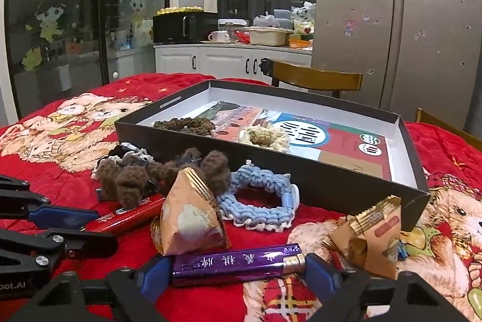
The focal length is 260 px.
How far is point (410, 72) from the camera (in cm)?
99.9
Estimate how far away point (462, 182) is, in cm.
25.0
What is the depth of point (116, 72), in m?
1.840
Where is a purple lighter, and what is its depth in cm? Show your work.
Position in the image: (224, 267)
Endpoints: (236, 250), (239, 282)
Apparent span = √((239 − 236)² + (282 − 250)²) = 32 px
Physical span ≈ 1.8 cm
Distance = focal length × physical span ÷ apparent span = 260 × 1.8 ÷ 32 = 14.6 cm
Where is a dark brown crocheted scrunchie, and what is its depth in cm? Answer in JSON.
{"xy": [205, 127], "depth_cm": 29.1}
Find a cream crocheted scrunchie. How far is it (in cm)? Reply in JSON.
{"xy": [269, 137], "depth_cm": 28.3}
